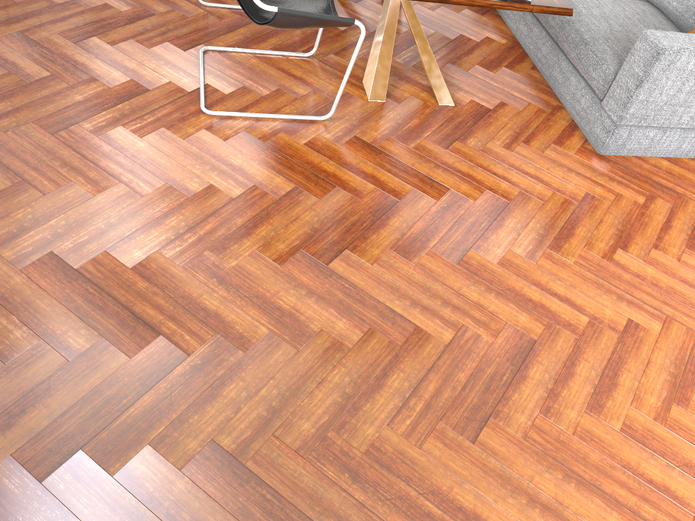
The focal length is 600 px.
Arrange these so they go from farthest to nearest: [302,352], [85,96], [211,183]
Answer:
[85,96]
[211,183]
[302,352]

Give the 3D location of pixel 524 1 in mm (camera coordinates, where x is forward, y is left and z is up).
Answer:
(2717, -801, 1229)

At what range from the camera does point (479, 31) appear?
13.8 feet

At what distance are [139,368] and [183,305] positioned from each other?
0.97 ft

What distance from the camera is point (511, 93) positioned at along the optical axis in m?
3.68

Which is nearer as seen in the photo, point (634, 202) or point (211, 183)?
point (211, 183)

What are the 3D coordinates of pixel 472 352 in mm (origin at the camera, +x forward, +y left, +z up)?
(2284, -475, -299)

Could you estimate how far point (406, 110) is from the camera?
335 cm

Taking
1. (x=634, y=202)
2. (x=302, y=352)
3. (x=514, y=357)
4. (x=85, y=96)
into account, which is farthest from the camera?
(x=634, y=202)

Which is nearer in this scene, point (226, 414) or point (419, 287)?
point (226, 414)

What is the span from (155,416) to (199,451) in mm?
184

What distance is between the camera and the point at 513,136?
3.36 metres

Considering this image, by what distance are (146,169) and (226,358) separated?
106cm

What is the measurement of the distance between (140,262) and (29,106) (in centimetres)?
113

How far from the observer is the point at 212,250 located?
240 cm

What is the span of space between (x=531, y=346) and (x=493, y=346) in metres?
0.16

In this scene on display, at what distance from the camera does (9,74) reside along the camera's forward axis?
2941 mm

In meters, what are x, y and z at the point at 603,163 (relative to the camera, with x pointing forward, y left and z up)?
(3.33, -1.42, 0.61)

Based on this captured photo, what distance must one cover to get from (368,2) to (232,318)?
9.60 ft

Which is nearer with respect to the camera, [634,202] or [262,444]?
[262,444]

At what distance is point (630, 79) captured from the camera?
312 centimetres

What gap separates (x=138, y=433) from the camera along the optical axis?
6.07 feet

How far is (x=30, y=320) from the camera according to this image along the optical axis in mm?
2048
